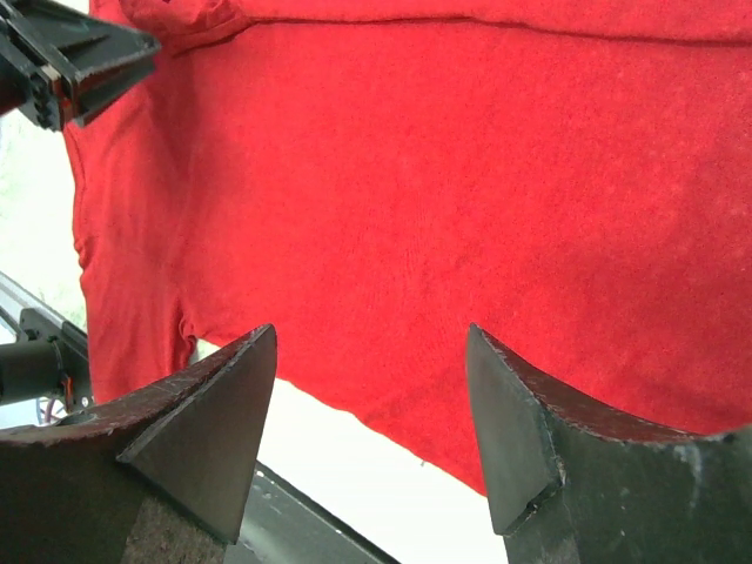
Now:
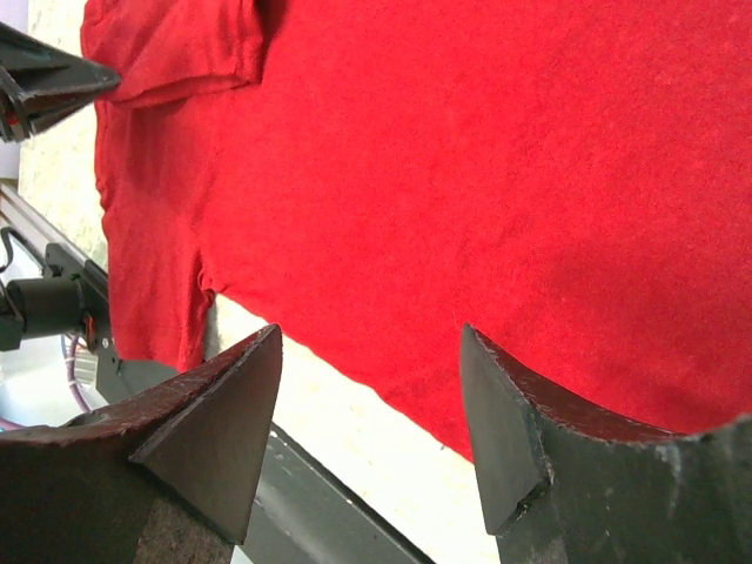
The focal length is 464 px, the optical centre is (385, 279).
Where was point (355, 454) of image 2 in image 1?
[340, 481]
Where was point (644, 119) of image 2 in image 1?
[564, 155]
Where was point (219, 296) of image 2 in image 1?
[200, 342]
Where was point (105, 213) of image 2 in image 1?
[83, 271]
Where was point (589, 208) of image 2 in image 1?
[528, 232]
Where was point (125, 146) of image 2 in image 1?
[102, 207]
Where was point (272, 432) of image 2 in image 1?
[259, 470]
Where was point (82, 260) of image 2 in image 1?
[59, 322]
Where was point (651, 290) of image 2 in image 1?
[587, 297]
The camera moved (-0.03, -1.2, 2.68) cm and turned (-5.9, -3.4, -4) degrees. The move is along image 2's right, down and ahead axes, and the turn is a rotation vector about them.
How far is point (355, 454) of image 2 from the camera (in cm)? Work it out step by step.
Same point in image 1: (340, 481)
Lens distortion: small
Without the rotation = (340, 481) rotated by (5.9, 3.4, 4) degrees = (357, 423)
Shift in y = 423 - 454 = -31 px
Pixels from centre = 423 - 279 = 144 px
Depth = (focal length * move down - pixels from centre * move ahead) / shift = (464 * (-1.2) - 144 * 2.68) / (-31) = (-556.8 - 385.92) / (-31) = -942.72 / (-31) = 30.4 cm
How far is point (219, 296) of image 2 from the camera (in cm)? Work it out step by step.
Same point in image 1: (200, 342)
Lens distortion: small
Without the rotation = (200, 342) rotated by (5.9, 3.4, 4) degrees = (230, 281)
Shift in y = 281 - 296 = -15 px
Pixels from centre = 281 - 279 = 2 px
Depth = (focal length * move down - pixels from centre * move ahead) / shift = (464 * (-1.2) - 2 * 2.68) / (-15) = (-556.8 - 5.36) / (-15) = -562.16 / (-15) = 37.5 cm
